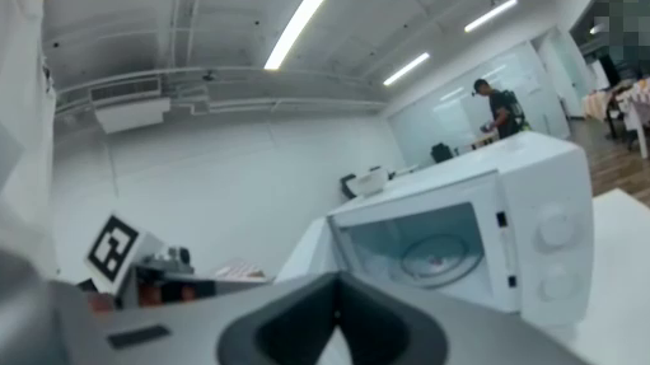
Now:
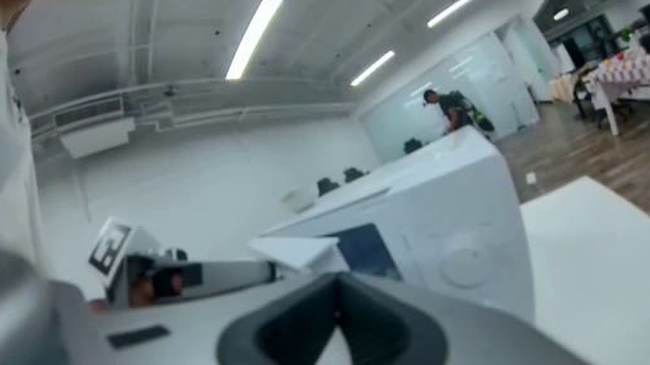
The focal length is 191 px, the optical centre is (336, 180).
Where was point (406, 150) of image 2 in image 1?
[433, 154]
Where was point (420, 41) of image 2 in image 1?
[455, 45]
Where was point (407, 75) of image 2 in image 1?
[440, 79]
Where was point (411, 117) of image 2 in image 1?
[440, 121]
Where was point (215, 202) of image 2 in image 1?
[242, 188]
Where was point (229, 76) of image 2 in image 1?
[267, 66]
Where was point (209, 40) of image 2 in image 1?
[248, 29]
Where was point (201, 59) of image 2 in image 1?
[240, 47]
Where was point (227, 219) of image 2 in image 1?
[252, 205]
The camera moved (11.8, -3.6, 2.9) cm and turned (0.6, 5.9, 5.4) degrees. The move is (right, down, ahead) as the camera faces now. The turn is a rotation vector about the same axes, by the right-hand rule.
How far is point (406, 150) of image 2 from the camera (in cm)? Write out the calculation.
Same point in image 1: (433, 154)
Lens distortion: too large to triangulate
Depth ≈ 494.7 cm
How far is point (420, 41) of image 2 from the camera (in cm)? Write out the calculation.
Same point in image 1: (455, 45)
Lens distortion: too large to triangulate
Depth ≈ 400.9 cm
